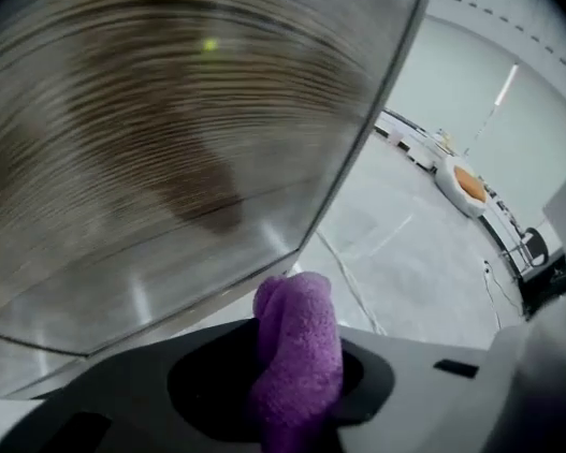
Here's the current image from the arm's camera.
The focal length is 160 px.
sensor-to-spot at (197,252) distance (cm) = 11.0
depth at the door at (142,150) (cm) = 4.6
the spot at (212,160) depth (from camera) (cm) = 7.0
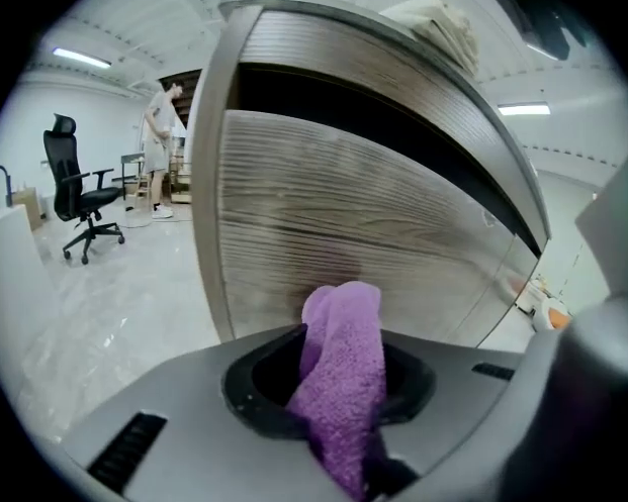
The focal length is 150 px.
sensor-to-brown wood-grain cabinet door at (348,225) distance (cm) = 10.9
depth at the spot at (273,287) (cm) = 11.2
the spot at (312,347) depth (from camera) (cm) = 8.5
